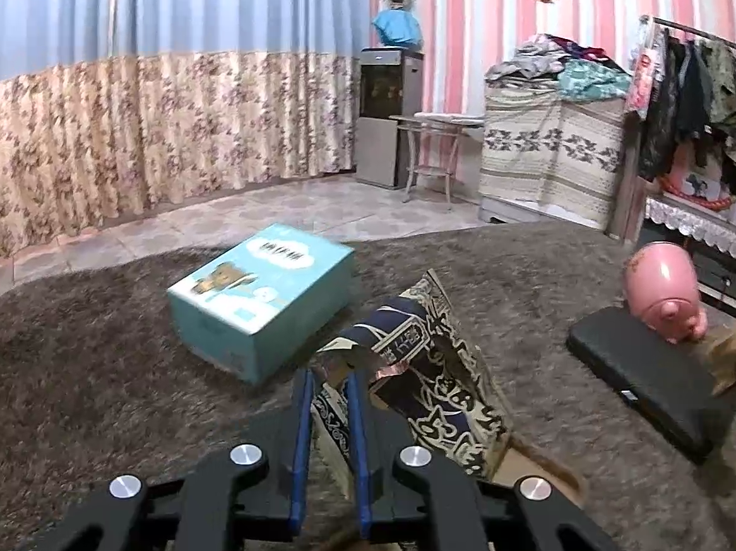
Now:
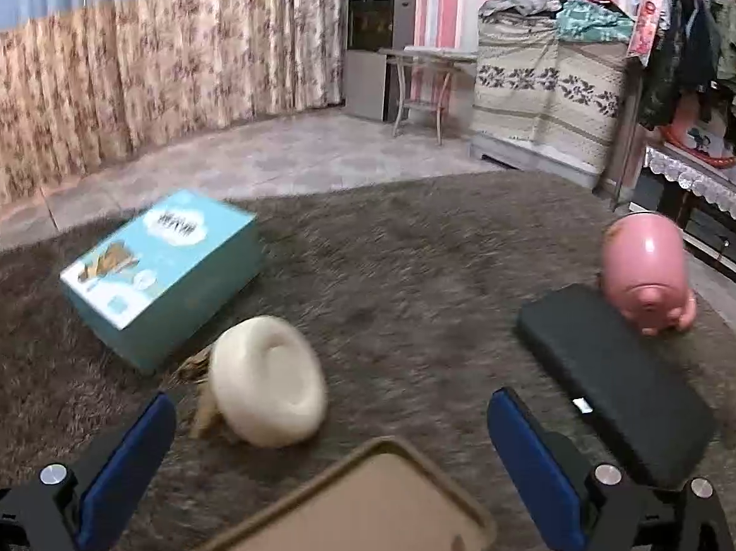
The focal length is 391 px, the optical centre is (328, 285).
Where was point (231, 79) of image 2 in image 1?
[247, 142]
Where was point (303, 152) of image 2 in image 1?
[318, 217]
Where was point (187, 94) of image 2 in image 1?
[205, 155]
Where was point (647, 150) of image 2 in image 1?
[647, 201]
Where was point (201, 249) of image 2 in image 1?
[314, 272]
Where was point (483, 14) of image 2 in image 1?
[489, 79]
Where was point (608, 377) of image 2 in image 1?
[649, 371]
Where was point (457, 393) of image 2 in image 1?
[532, 392]
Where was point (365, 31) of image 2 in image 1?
[376, 98]
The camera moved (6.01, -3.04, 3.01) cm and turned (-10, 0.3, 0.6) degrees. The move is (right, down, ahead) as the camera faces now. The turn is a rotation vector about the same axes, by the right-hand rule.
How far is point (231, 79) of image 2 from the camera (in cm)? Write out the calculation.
Match in image 1: (247, 142)
Lens distortion: too large to triangulate
Depth: about 214.9 cm
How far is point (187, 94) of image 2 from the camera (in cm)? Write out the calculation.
Match in image 1: (205, 155)
Lens distortion: too large to triangulate
Depth: about 201.1 cm
